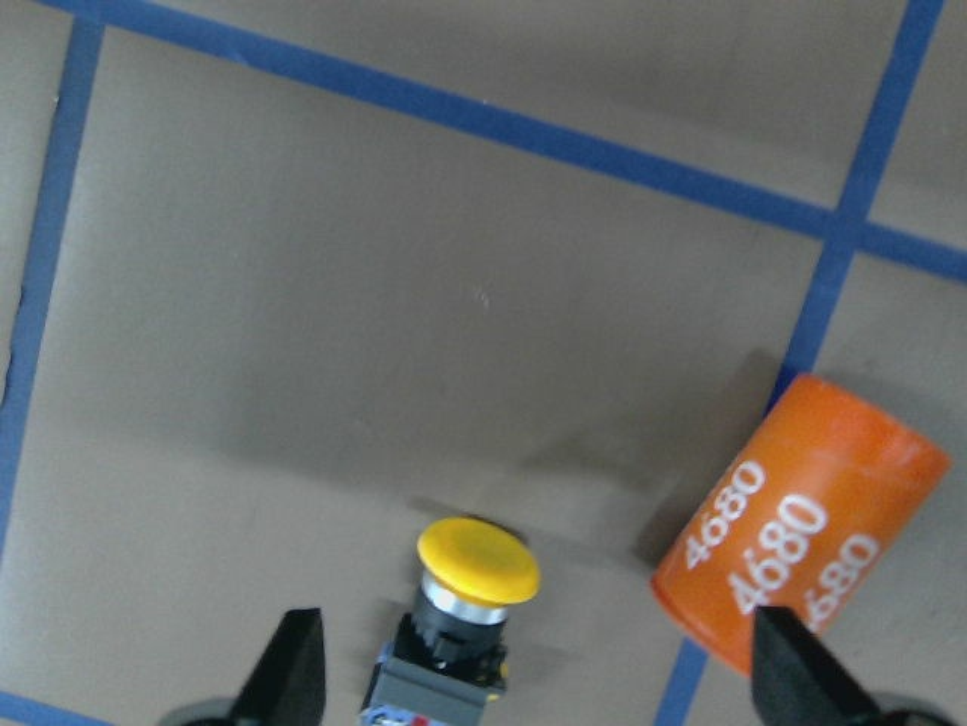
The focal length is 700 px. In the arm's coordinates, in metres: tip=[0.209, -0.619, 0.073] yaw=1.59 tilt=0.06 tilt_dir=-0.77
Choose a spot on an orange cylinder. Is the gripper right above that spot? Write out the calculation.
Orange cylinder: at (831, 477)
Where the gripper would land: (534, 509)
Error right in the picture ~ 0.076 m
Error up in the picture ~ 0.025 m
Picture right, in the arm's axes = (cos(yaw), sin(yaw)) = (cos(1.59), sin(1.59)) = (-0.019, 1.000)
Picture up, in the arm's axes = (-sin(yaw), cos(yaw)) = (-1.000, -0.019)
Move = error right * picture right + error up * picture up = 0.076 * (-0.019, 1.000) + 0.025 * (-1.000, -0.019) = (-0.026, 0.076) m
Goal = tip + move = (0.209, -0.619) + (-0.026, 0.076) = (0.183, -0.543) m
Length of the move = sqrt((-0.026)**2 + 0.076**2) = 0.080 m
Lined up (within 0.02 m)? 0.080 >= 0.02, so no
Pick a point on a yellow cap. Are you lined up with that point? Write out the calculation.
Yellow cap: at (475, 558)
Where the gripper would land: (534, 509)
Error right in the picture ~ -0.018 m
Error up in the picture ~ -0.005 m
Picture right, in the arm's axes = (cos(yaw), sin(yaw)) = (cos(1.59), sin(1.59)) = (-0.019, 1.000)
Picture up, in the arm's axes = (-sin(yaw), cos(yaw)) = (-1.000, -0.019)
Move = error right * picture right + error up * picture up = -0.018 * (-0.019, 1.000) + (-0.005) * (-1.000, -0.019) = (0.005, -0.018) m
Goal = tip + move = (0.209, -0.619) + (0.005, -0.018) = (0.214, -0.637) m
Length of the move = sqrt(0.005**2 + (-0.018)**2) = 0.019 m
Lined up (within 0.02 m)? 0.019 < 0.02, so yes
